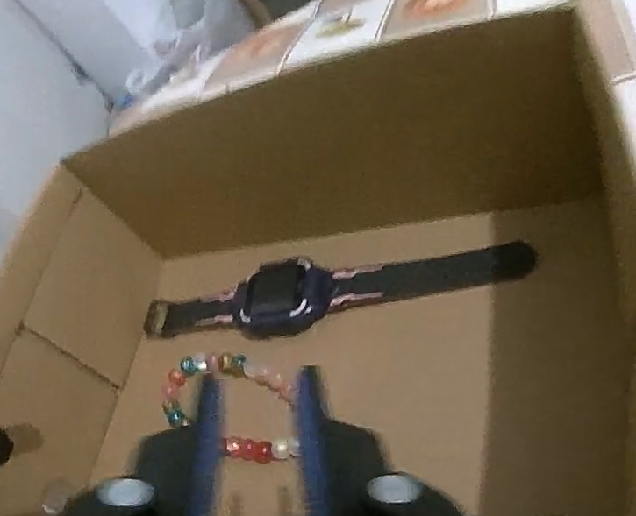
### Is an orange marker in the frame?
No

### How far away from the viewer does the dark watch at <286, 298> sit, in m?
0.28

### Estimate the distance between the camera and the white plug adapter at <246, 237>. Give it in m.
No white plug adapter visible

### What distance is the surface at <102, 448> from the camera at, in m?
0.30

